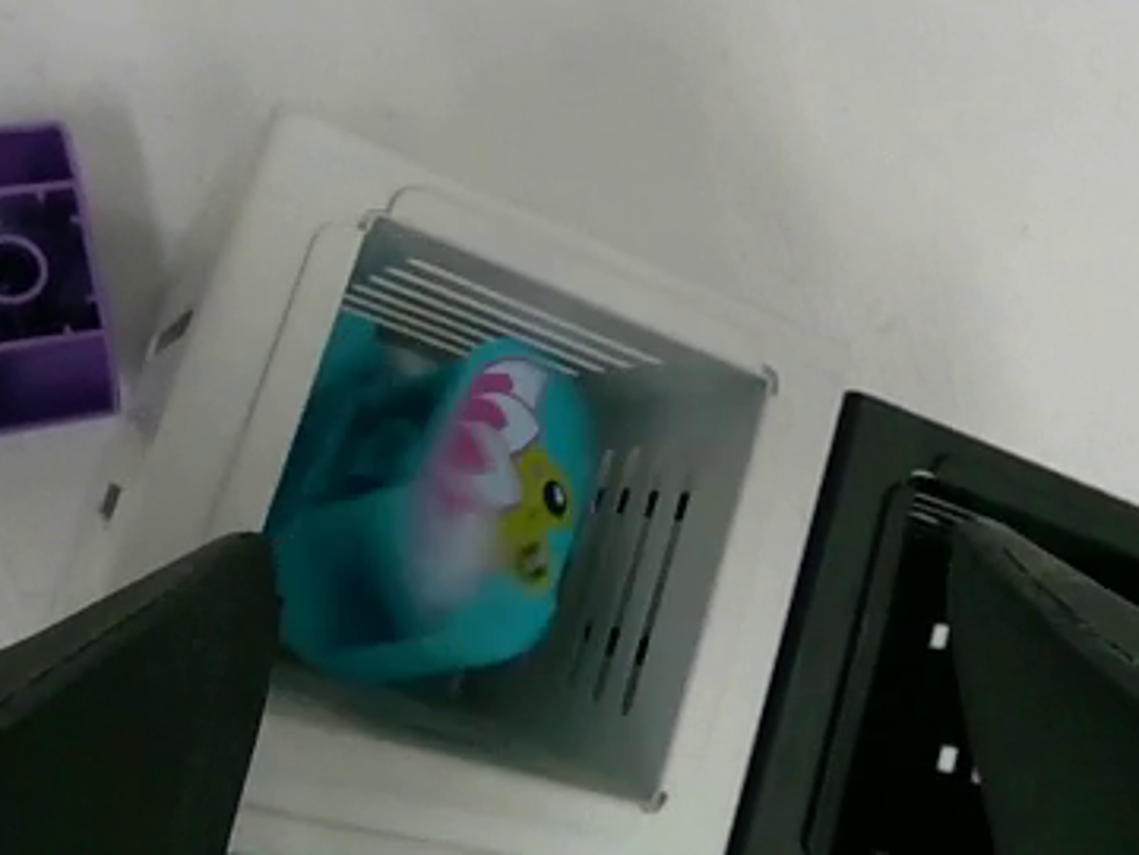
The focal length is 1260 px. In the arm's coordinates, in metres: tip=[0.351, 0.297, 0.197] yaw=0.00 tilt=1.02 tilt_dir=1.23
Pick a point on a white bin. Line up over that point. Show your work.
White bin: at (729, 587)
Where the gripper would land: (403, 531)
Error right in the image ≈ 0.045 m
Error up in the image ≈ -0.010 m
Image right, in the arm's axes = (cos(yaw), sin(yaw)) = (cos(0.00), sin(0.00)) = (1.000, 0.000)
Image up, in the arm's axes = (-sin(yaw), cos(yaw)) = (0.000, 1.000)
Move = error right × image right + error up × image up = 0.045 × (1.000, 0.000) + (-0.010) × (0.000, 1.000) = (0.045, -0.010) m
Target = tip + move = (0.351, 0.297) + (0.045, -0.010) = (0.396, 0.287) m
Length of the move = √(0.045² + (-0.010)²) = 0.046 m
Already lined up (within 0.02 m)? 0.046 ≥ 0.02, so no
